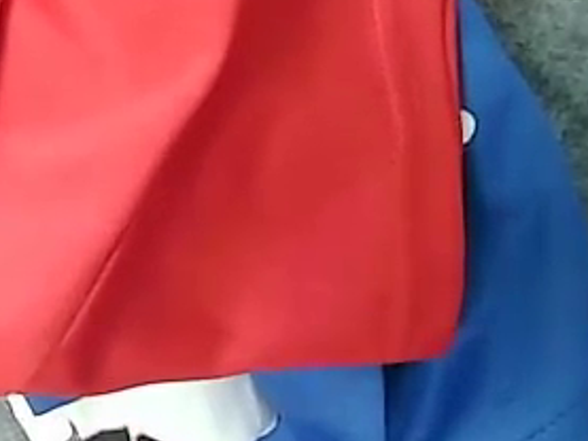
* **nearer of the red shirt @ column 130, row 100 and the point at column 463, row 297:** red shirt @ column 130, row 100
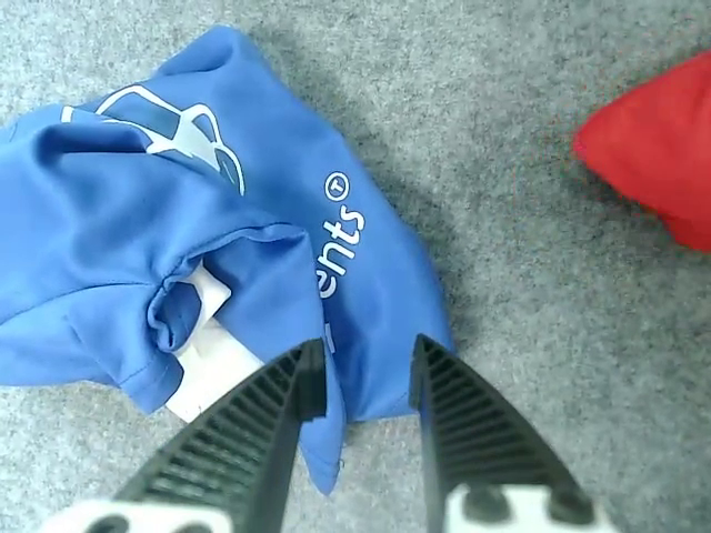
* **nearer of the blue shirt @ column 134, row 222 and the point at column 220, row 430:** point at column 220, row 430
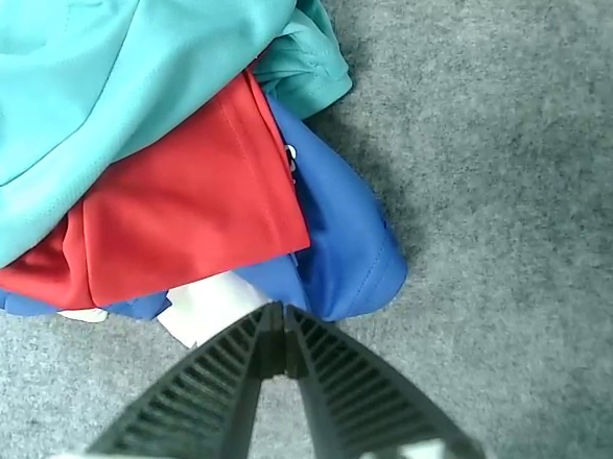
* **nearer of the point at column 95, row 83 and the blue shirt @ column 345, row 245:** point at column 95, row 83
